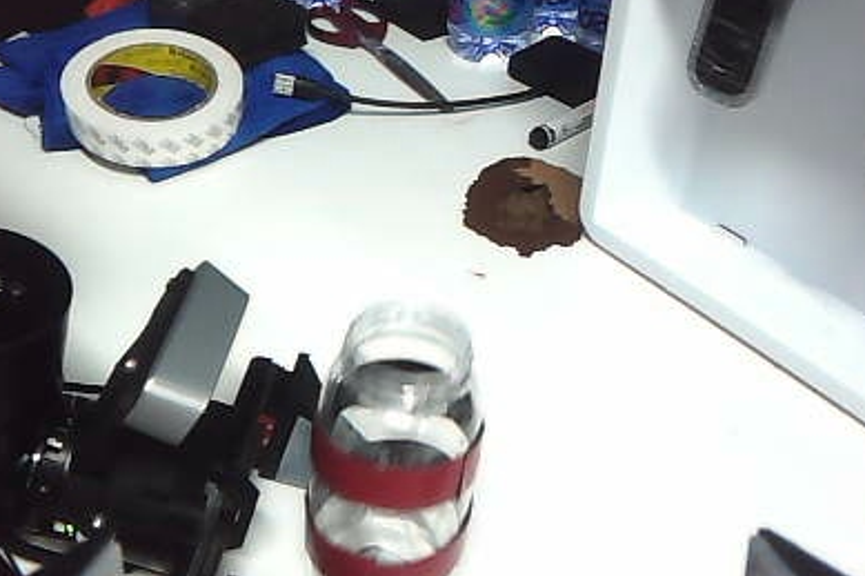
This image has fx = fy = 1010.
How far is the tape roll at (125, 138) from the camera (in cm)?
62.0
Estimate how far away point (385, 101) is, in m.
0.727
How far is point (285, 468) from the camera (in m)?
0.412
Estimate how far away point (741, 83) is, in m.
0.484
